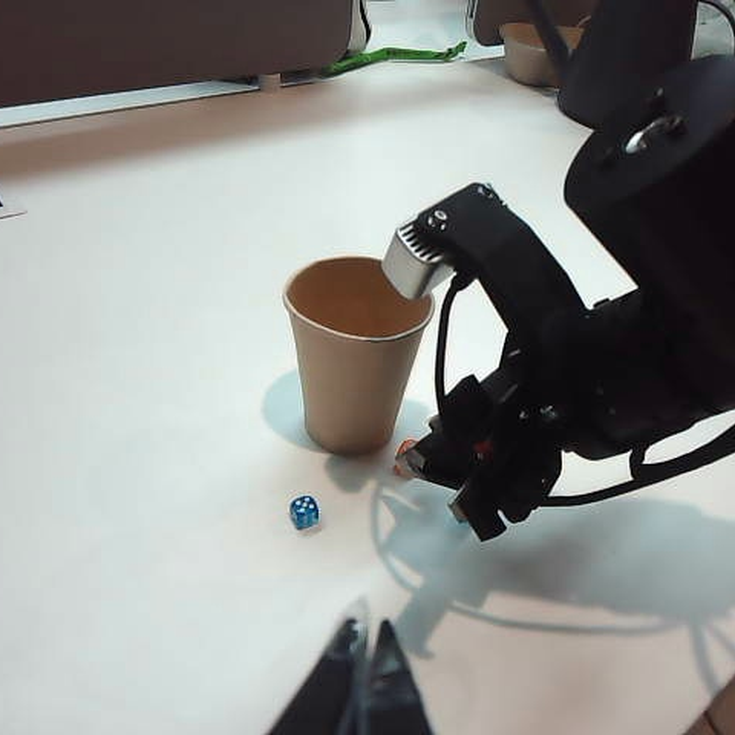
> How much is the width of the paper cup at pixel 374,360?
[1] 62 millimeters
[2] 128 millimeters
[1] 62 millimeters
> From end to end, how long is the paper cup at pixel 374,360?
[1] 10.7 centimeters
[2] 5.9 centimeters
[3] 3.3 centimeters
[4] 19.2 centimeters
[1] 10.7 centimeters
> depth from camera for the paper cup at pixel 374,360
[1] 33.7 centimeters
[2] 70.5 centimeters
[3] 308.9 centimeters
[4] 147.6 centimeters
[1] 33.7 centimeters
